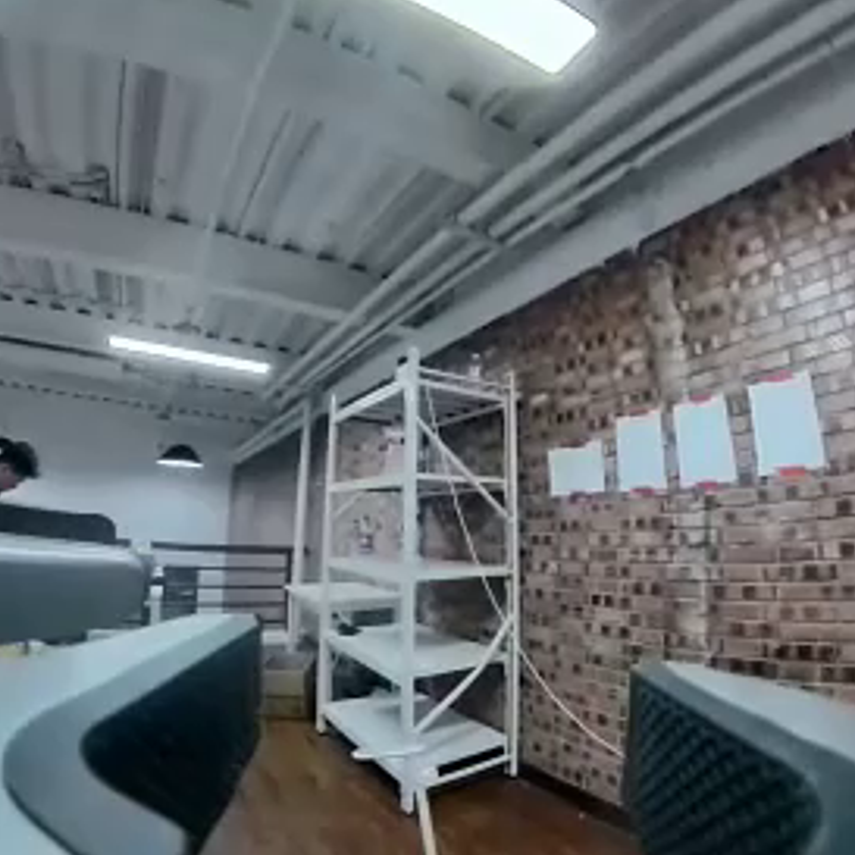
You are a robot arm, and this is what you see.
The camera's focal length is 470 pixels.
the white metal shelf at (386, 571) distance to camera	1983 millimeters
